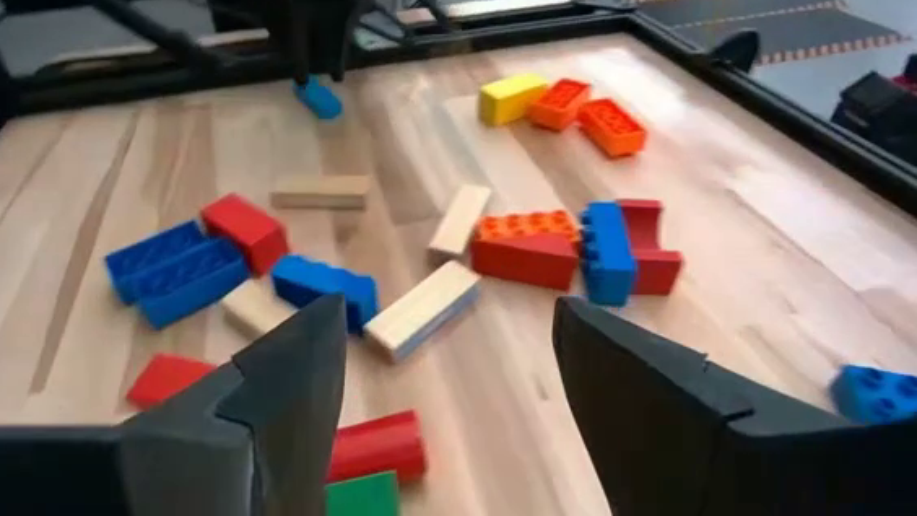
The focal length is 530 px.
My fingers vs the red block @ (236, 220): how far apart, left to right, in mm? Left 128 mm.
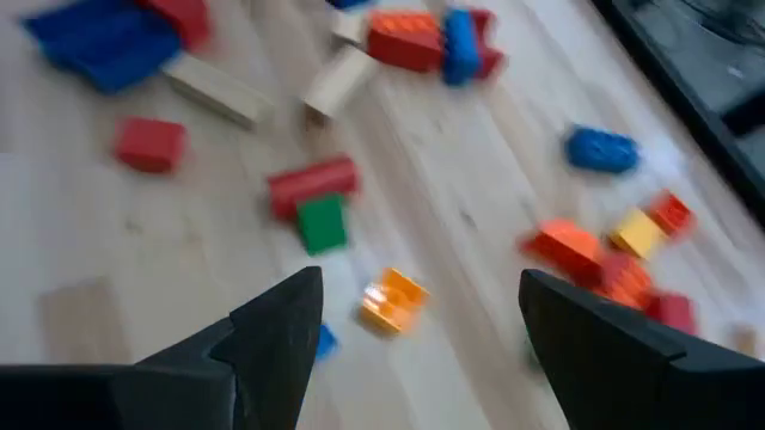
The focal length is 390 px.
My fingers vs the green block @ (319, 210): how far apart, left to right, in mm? Left 58 mm.
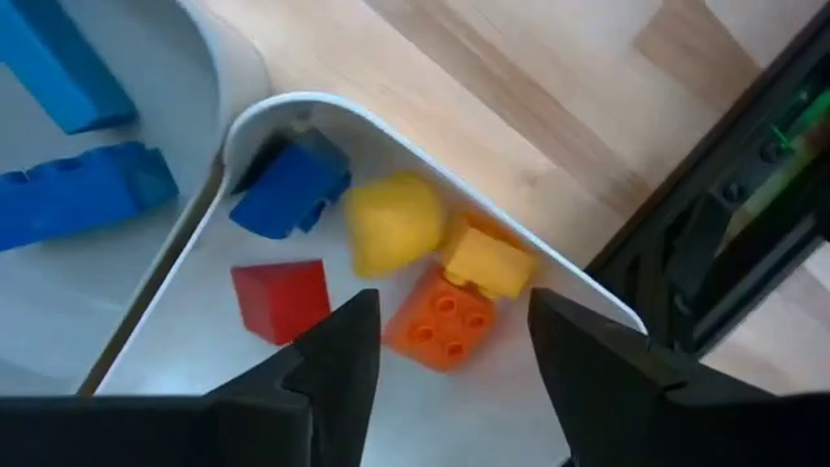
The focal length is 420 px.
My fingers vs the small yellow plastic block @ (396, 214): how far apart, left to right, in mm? Left 21 mm.
